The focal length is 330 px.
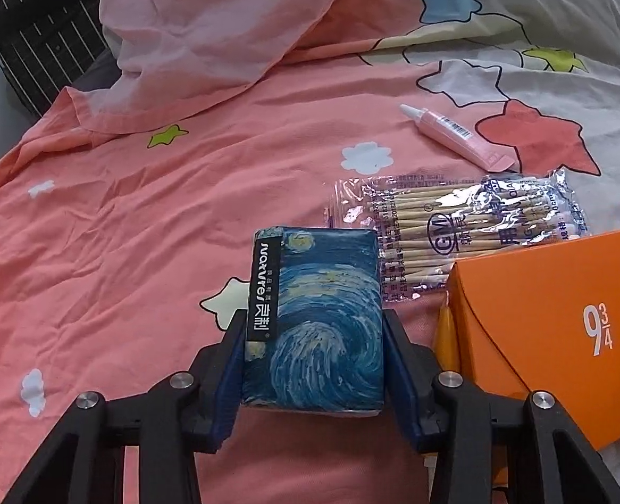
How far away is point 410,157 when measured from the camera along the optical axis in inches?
6.44

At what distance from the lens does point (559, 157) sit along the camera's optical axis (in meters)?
0.145

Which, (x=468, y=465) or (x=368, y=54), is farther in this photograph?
(x=368, y=54)

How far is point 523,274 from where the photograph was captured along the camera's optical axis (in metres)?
0.090

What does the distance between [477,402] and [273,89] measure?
9.26 inches

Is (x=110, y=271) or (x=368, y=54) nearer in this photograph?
(x=110, y=271)

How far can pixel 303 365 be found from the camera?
9.4 centimetres

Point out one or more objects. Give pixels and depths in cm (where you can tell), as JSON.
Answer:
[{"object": "pink tube", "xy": [454, 134], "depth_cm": 15.8}, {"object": "blue swirl-patterned tissue pack", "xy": [313, 318], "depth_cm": 10.0}, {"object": "striped black bag", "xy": [40, 25]}]

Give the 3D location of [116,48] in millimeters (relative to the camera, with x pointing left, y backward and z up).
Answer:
(291, -353, 297)

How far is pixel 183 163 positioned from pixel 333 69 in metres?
0.135

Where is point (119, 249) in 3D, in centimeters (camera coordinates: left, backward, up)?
(11.4, -17.3, 0.0)

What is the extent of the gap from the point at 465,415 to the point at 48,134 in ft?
1.390

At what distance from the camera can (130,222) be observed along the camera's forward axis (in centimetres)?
18.2

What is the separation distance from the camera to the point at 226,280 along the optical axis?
146 mm

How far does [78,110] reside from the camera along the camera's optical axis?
0.947 feet

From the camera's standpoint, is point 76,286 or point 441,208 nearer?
point 441,208

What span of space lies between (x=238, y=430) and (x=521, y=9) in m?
0.375

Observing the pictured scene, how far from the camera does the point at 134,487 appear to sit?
9.9 cm
